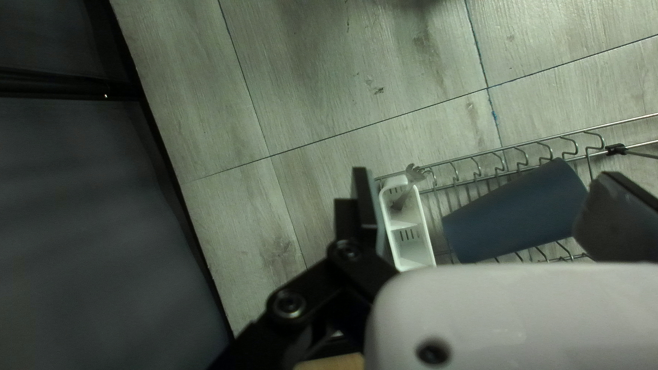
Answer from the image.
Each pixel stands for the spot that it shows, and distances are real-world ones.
Euclidean the point at (x=399, y=248)–the point at (x=624, y=71) - 13 inches
the point at (x=348, y=72) depth from viewpoint - 20 inches
the point at (x=260, y=65) to the point at (x=554, y=17) dist - 15 inches
the point at (x=307, y=81) range from camera - 20 inches
the point at (x=624, y=71) depth from viewpoint - 17 inches
camera range to the point at (x=607, y=155) - 18 inches
depth of the point at (x=399, y=248) - 18 inches
